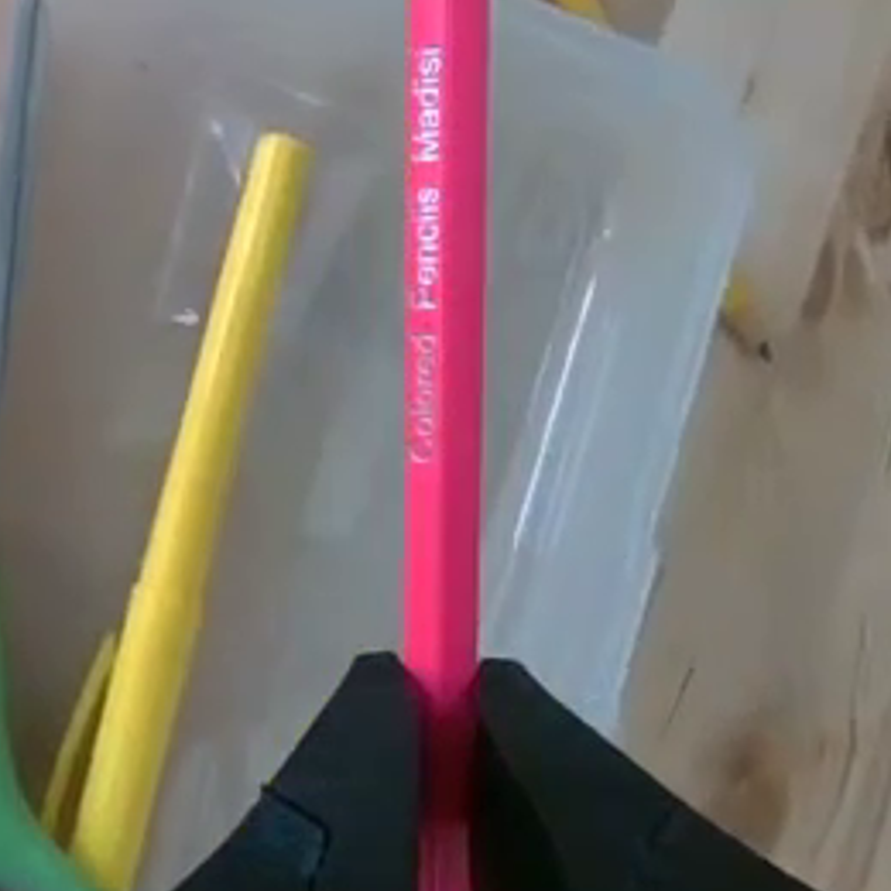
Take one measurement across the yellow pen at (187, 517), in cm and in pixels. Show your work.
Physical size ≈ 12.3 cm
Edges: (96, 879), (284, 139)
Apparent size = √((284 - 96)² + (879 - 139)²) = 764 px
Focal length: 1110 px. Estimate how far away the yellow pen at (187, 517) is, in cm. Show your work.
Distance = focal length × physical size / apparent size = 1110 × 12.3 / 764 = 17.9 cm
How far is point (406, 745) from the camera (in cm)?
8.4
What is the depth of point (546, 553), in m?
0.198
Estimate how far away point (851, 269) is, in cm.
21.3
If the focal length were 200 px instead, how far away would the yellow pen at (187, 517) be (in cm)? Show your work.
Distance = focal length × physical size / apparent size = 200 × 12.3 / 764 = 3.2 cm
